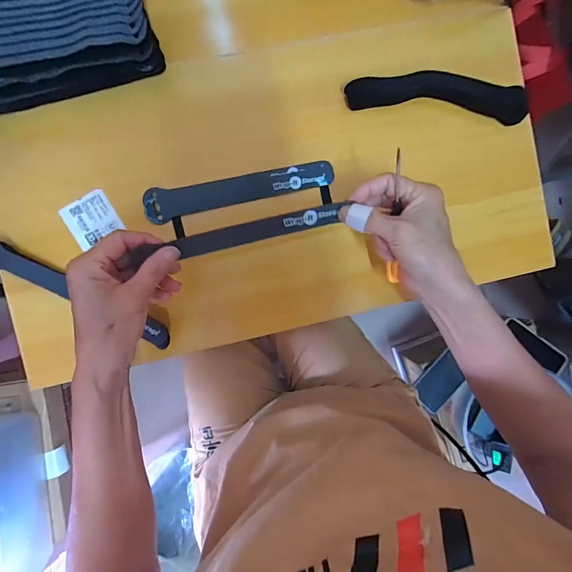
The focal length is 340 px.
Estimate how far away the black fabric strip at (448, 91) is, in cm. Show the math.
Edge pixels: (344, 86), (529, 105)
Actual size ≈ 19.9 cm
Apparent size = √((529 − 344)² + (105 − 86)²) = 186 px
Distance from the camera = focal length × actual size / apparent size = 340 × 19.9 / 186 = 36.4 cm
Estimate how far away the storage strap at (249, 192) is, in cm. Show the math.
Edge pixels: (144, 208), (334, 177)
Actual size ≈ 20.6 cm
Apparent size = √((334 − 144)² + (208 − 177)²) = 193 px
Distance from the camera = focal length × actual size / apparent size = 340 × 20.6 / 193 = 36.3 cm
